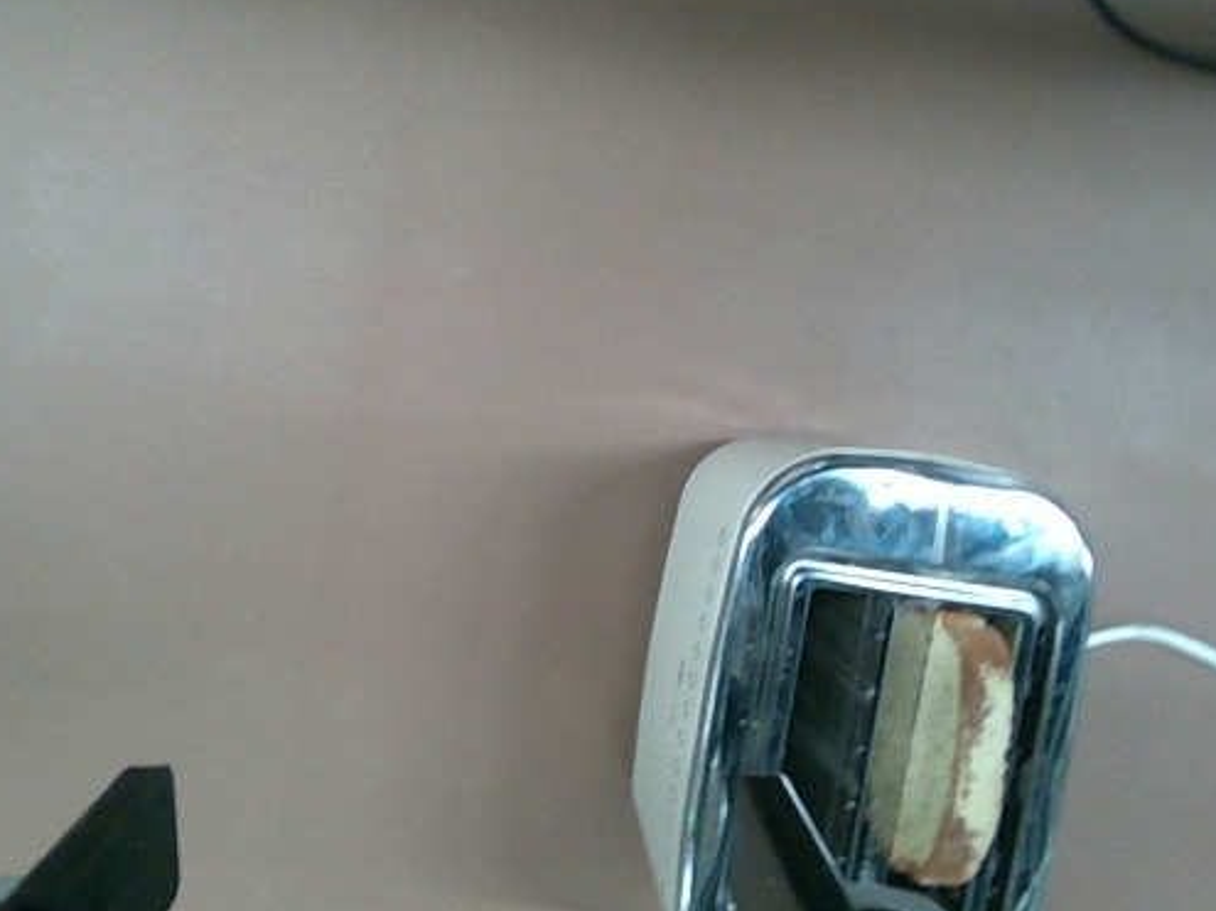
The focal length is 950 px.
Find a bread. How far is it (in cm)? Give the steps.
Position in the image: (944, 713)
Edge pixels: (926, 885), (954, 609)
Size in the image = sqrt((954 - 926)^2 + (885 - 609)^2) = 277 px
True size ≈ 11.4 cm
Depth = focal length * true size / size in the image = 950 * 11.4 / 277 = 39.1 cm
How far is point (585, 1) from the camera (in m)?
0.555
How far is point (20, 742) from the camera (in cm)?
57.1
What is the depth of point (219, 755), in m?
0.572
